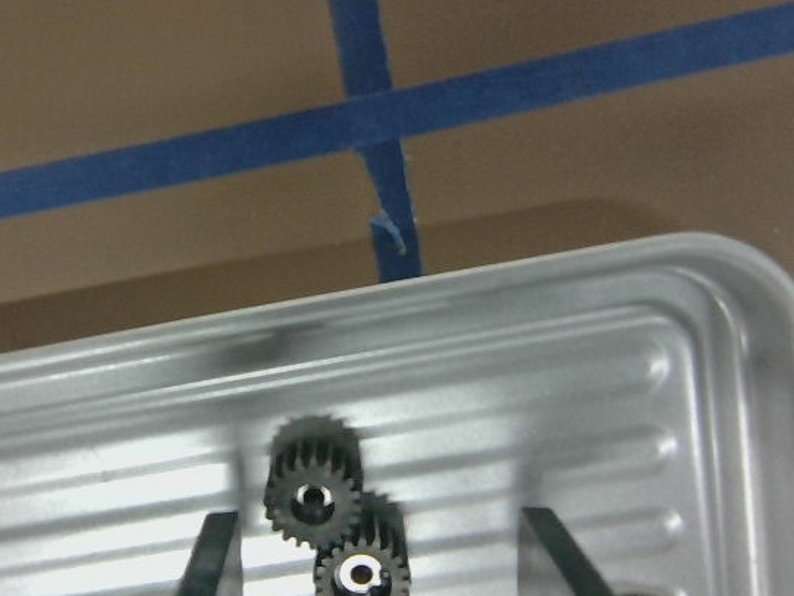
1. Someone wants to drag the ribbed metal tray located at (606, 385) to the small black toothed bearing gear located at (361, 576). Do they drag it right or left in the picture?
left
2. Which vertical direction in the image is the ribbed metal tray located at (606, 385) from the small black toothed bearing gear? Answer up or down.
up
